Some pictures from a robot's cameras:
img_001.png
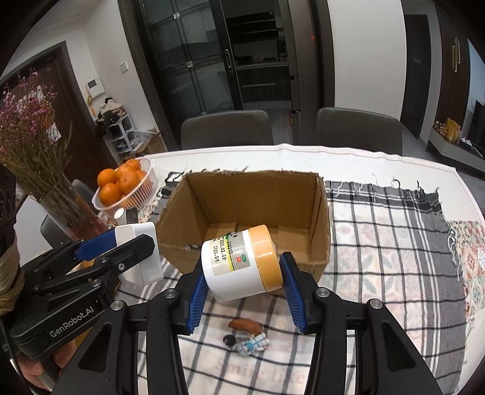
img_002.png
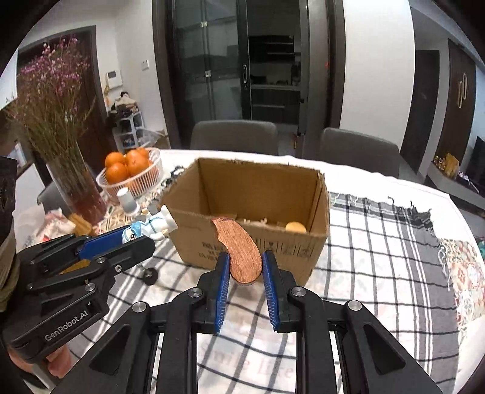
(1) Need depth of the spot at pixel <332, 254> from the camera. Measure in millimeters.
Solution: 341 millimeters
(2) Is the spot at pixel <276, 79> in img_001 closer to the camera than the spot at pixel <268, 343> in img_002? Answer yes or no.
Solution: no
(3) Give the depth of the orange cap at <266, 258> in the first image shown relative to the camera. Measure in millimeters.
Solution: 92 millimeters
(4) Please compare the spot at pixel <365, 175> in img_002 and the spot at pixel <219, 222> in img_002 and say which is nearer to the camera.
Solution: the spot at pixel <219, 222> in img_002
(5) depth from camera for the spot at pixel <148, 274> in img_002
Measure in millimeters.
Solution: 322 millimeters
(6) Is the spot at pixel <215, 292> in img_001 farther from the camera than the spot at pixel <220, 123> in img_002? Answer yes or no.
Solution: no
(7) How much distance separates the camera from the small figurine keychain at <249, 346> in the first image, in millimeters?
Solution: 228 millimeters
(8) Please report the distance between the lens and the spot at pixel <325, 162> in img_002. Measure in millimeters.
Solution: 619 millimeters
